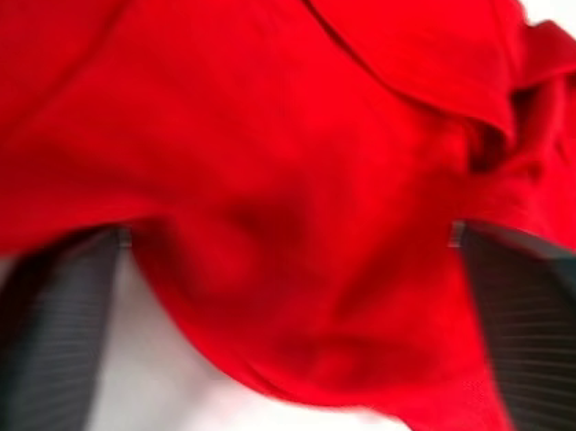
(1) does the cloth seen at (235, 129) sit closer to the lens than the spot at (0, 99) does
Solution: no
(2) Work out how far the spot at (371, 341) is from the camera's viewpoint. Use a full sentence.
Solution: The camera depth at the spot at (371, 341) is 5 in.
(3) which one closer to camera, the spot at (90, 401) or the spot at (371, 261)? Use a full sentence.
Solution: Between the spot at (90, 401) and the spot at (371, 261), the one closer to the camera is the spot at (90, 401).
(4) Depth ordering question: the spot at (37, 66) in front of the spot at (367, 328) relative to the camera?
Solution: yes
(5) Let me check the distance from the cloth seen at (235, 129) to the spot at (371, 341). Use a full sentence.
Solution: The segment joining the cloth seen at (235, 129) and the spot at (371, 341) has a length of 2 in.
